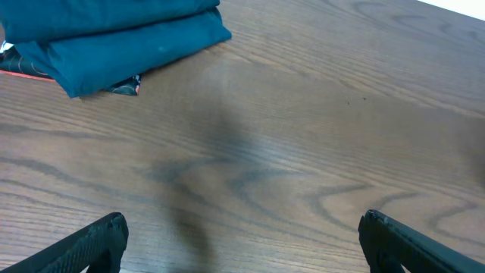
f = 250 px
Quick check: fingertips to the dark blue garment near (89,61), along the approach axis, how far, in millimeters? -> 215 mm
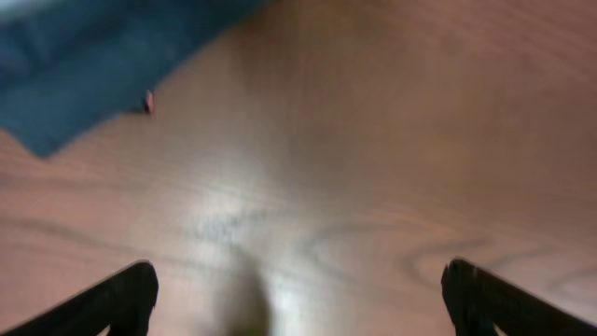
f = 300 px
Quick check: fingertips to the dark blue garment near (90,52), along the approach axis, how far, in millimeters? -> 129 mm
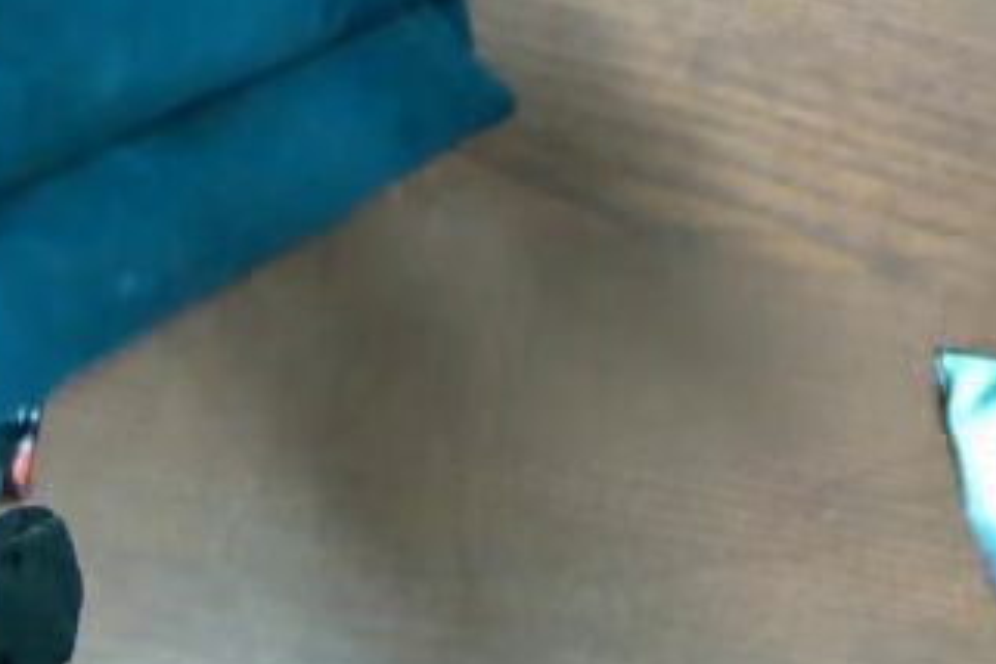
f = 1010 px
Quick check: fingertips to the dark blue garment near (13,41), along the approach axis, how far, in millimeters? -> 141 mm
